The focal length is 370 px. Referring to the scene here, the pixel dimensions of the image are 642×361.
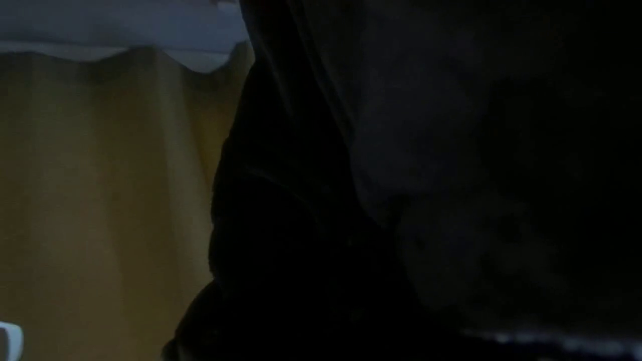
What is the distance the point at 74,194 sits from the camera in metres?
0.94

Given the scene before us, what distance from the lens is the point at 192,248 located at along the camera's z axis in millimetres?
960

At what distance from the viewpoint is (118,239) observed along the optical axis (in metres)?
0.94

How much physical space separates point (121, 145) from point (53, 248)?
12.18 inches

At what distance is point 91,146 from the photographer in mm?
1004

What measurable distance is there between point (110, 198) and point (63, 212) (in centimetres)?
10.6

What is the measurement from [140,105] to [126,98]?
0.05m

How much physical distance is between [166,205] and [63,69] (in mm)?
502

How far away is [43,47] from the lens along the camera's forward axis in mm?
1052

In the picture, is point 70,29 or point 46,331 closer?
point 46,331

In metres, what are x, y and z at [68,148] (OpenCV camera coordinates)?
(-0.673, -0.089, 0.975)

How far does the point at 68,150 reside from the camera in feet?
3.19

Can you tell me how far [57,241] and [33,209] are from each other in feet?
0.32

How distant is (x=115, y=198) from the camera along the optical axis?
3.176 feet

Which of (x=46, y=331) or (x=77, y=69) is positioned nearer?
(x=46, y=331)

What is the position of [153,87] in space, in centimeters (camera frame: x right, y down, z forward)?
(-49.7, -27.8, 107.8)

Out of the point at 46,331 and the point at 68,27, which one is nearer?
the point at 46,331

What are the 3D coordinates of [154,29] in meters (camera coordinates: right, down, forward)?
(-0.514, -0.467, 1.125)

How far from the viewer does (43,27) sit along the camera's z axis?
1.04m

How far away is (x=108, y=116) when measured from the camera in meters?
1.06

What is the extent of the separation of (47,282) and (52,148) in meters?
0.34
